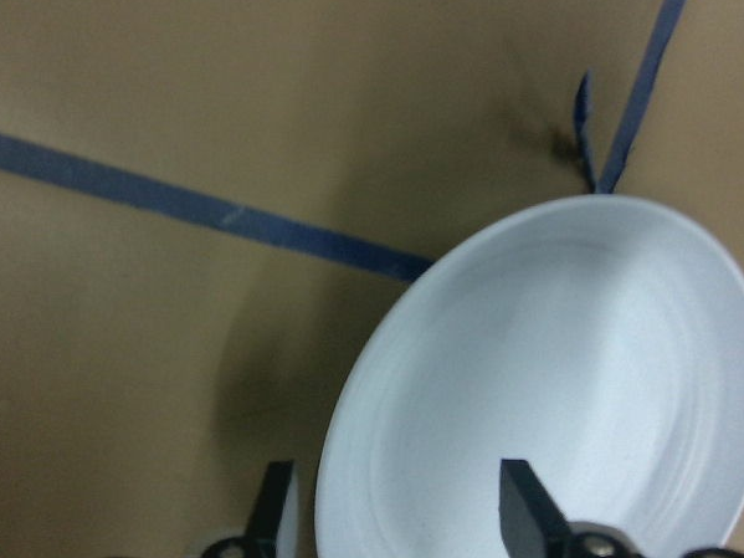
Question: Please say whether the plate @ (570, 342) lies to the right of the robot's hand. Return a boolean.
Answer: True

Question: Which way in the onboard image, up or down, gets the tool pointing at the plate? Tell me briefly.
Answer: Up, in its own frame.

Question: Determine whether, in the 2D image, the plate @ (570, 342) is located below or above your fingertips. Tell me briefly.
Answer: In the 2D image, the plate @ (570, 342) is above the fingertips.

